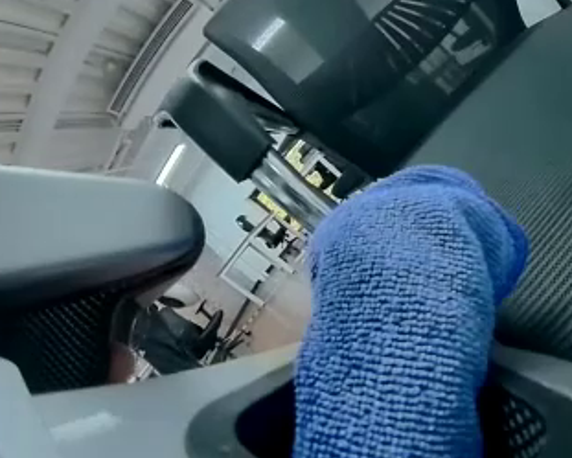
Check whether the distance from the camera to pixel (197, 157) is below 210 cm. No.
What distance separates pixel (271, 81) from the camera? About 44.8 cm.
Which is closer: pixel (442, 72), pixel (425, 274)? Pixel (425, 274).
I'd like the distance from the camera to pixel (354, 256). About 6.9 cm.
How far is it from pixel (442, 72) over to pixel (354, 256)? About 47.5 cm.
